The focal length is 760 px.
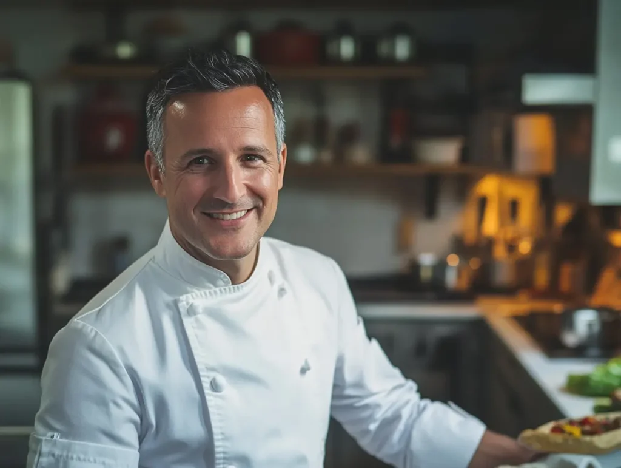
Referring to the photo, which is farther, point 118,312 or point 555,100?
point 555,100

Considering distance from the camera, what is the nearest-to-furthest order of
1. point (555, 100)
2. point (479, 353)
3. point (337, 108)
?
point (555, 100), point (479, 353), point (337, 108)

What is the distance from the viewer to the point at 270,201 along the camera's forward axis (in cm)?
129

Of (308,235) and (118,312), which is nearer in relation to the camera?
(118,312)

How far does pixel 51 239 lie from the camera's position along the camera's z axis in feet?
12.5

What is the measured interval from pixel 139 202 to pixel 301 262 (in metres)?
2.62

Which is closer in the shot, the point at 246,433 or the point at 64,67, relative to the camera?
the point at 246,433

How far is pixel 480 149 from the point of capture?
3.72m

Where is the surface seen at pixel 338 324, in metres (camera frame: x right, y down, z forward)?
(0.06, 0.18, 1.56)

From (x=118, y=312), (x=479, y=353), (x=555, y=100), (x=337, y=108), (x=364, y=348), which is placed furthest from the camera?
(x=337, y=108)

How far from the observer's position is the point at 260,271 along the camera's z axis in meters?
1.43

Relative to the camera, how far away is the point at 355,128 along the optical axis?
12.9ft

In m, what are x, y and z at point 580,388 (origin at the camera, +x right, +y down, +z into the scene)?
(0.73, 0.42, 2.07)

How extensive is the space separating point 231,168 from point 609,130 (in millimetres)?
1667

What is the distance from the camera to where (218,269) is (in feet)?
4.42

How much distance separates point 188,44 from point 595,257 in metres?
2.23

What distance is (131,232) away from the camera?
13.3ft

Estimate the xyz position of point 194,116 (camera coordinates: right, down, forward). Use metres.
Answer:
(-0.18, -0.18, 1.20)

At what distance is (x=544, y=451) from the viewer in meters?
1.41

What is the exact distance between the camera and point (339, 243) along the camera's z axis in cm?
410

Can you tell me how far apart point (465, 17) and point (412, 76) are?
55cm

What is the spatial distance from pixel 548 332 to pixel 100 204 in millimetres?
2407

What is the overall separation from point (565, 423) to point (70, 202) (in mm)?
3143
